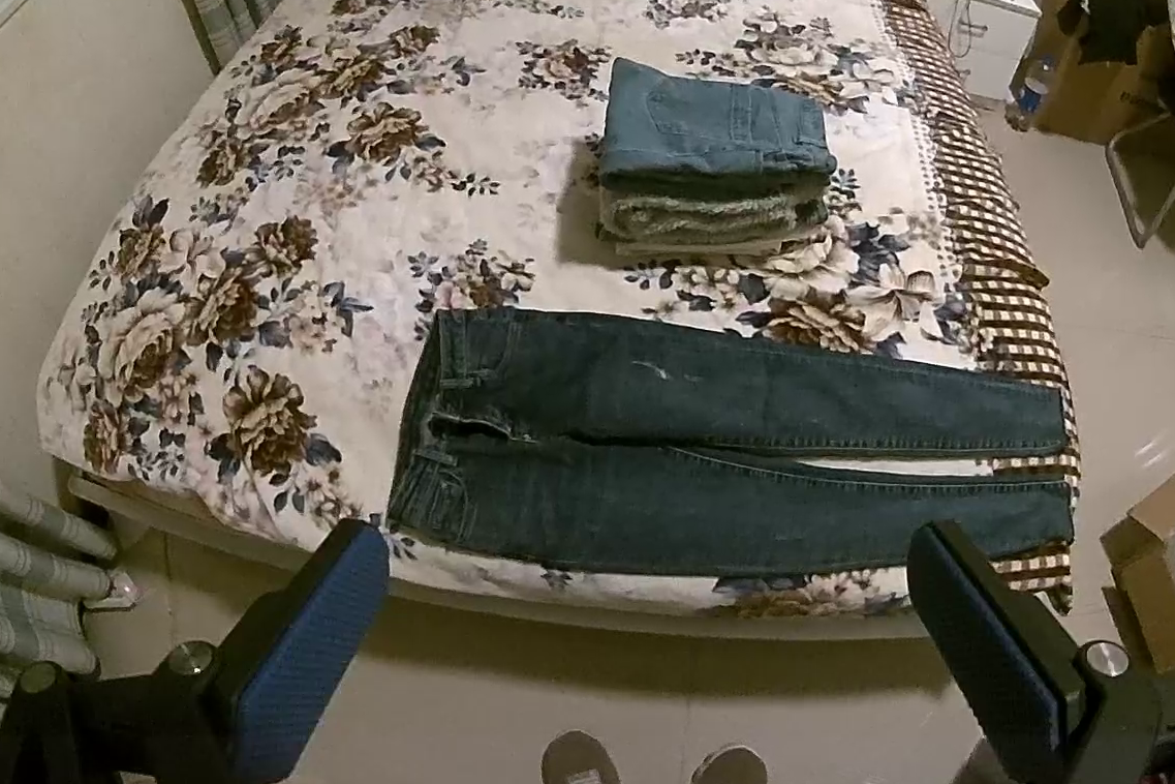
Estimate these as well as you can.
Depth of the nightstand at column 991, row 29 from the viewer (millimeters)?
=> 1656 millimeters.
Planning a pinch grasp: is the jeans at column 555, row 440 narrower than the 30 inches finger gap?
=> Yep.
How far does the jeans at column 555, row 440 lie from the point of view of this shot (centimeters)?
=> 73.5 centimeters.
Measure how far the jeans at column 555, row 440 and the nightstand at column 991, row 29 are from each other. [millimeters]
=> 1866 millimeters.
